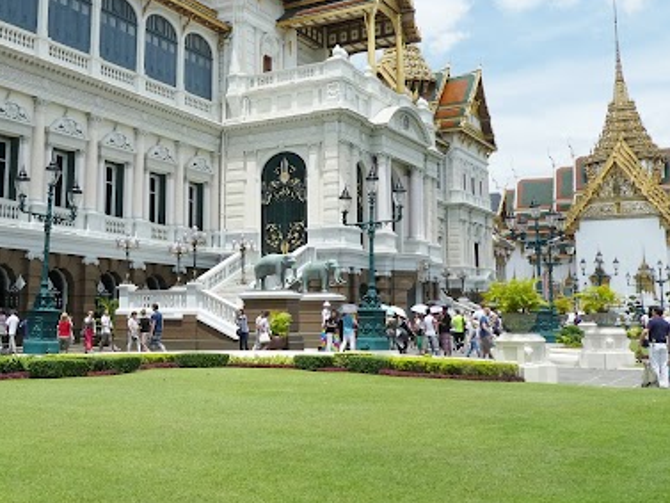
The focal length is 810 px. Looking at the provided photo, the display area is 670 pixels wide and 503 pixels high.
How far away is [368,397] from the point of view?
13679 mm

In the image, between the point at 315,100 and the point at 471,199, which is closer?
the point at 315,100

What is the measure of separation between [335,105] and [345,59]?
243 centimetres

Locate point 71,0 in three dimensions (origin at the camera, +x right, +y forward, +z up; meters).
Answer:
(-9.54, 28.41, 9.11)

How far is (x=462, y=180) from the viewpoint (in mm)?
58094

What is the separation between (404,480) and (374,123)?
30236 millimetres

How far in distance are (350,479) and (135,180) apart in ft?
83.5

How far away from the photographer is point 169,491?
251 inches

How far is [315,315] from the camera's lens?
2806 cm

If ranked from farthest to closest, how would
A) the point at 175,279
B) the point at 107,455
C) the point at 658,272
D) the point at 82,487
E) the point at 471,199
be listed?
the point at 658,272, the point at 471,199, the point at 175,279, the point at 107,455, the point at 82,487

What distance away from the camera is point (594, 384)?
690 inches

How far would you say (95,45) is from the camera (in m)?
29.1

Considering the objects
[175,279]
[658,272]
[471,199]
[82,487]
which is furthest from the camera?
[658,272]

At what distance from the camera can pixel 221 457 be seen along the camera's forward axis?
7733mm

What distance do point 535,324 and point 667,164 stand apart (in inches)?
2040

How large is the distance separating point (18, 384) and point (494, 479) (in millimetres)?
10798

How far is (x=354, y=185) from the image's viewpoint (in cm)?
3507

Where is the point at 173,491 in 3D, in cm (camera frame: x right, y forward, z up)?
(-127, 638, -188)

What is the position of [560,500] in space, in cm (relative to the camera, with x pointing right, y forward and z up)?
(167, 643, -186)

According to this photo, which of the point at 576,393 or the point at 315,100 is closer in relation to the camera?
the point at 576,393

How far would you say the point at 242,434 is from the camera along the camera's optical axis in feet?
30.0

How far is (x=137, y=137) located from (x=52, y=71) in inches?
192

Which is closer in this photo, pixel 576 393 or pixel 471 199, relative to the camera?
pixel 576 393
